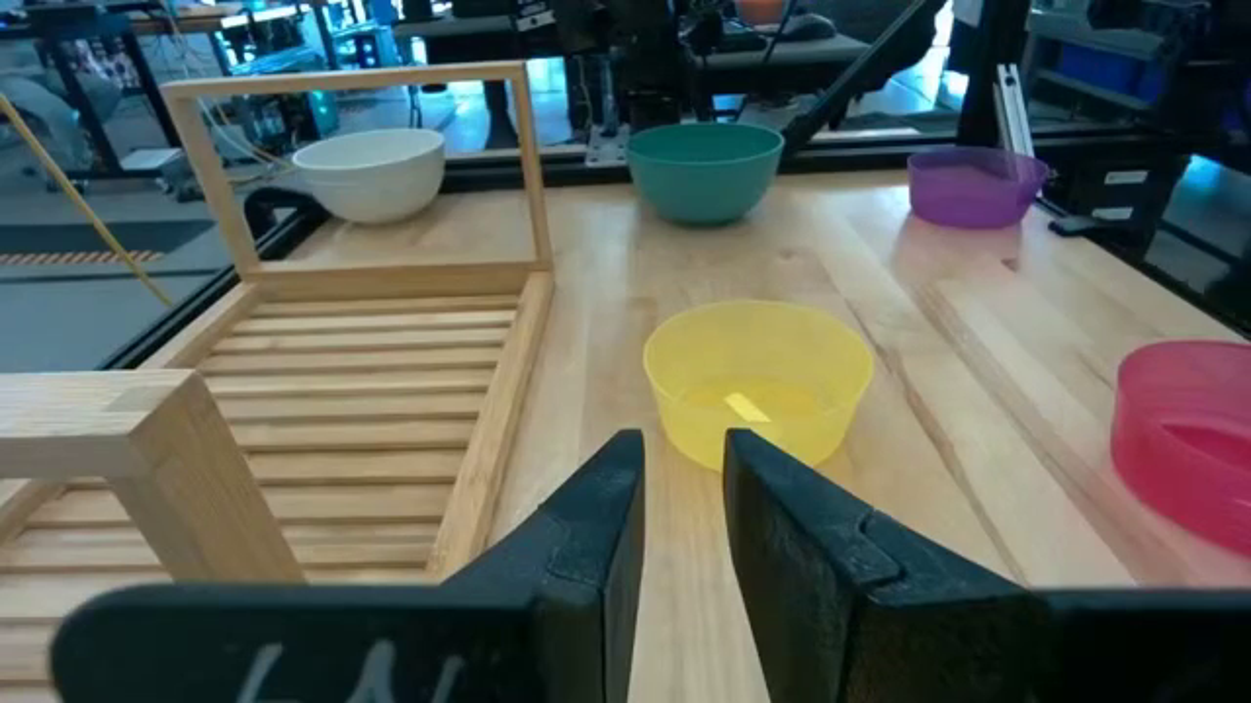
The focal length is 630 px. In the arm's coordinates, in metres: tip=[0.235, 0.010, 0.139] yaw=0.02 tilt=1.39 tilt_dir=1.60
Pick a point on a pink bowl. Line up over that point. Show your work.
Pink bowl: pixel (1183, 379)
Spot straight below the gripper: below the picture
Gap right in the picture ≈ 0.264 m
Gap up in the picture ≈ 0.184 m
Picture right, in the arm's axes = (cos(yaw), sin(yaw)) = (cos(0.02), sin(0.02)) = (1.000, 0.020)
Picture up, in the arm's axes = (-sin(yaw), cos(yaw)) = (-0.020, 1.000)
Move = gap right * picture right + gap up * picture up = 0.264 * (1.000, 0.020) + 0.184 * (-0.020, 1.000) = (0.260, 0.189) m
Goal = tip + move = (0.235, 0.010) + (0.260, 0.189) = (0.495, 0.199) m
Distance to move = sqrt(0.260^2 + 0.189^2) = 0.321 m
Already lined up (within 0.02 m)? 0.321 >= 0.02, so no
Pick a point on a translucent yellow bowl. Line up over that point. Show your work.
Translucent yellow bowl: pixel (757, 364)
Spot straight below the gripper: below the picture
Gap right in the picture ≈ 0.058 m
Gap up in the picture ≈ 0.243 m
Picture right, in the arm's axes = (cos(yaw), sin(yaw)) = (cos(0.02), sin(0.02)) = (1.000, 0.020)
Picture up, in the arm's axes = (-sin(yaw), cos(yaw)) = (-0.020, 1.000)
Move = gap right * picture right + gap up * picture up = 0.058 * (1.000, 0.020) + 0.243 * (-0.020, 1.000) = (0.053, 0.244) m
Goal = tip + move = (0.235, 0.010) + (0.053, 0.244) = (0.288, 0.254) m
Distance to move = sqrt(0.053^2 + 0.244^2) = 0.250 m
Already lined up (within 0.02 m)? 0.250 >= 0.02, so no
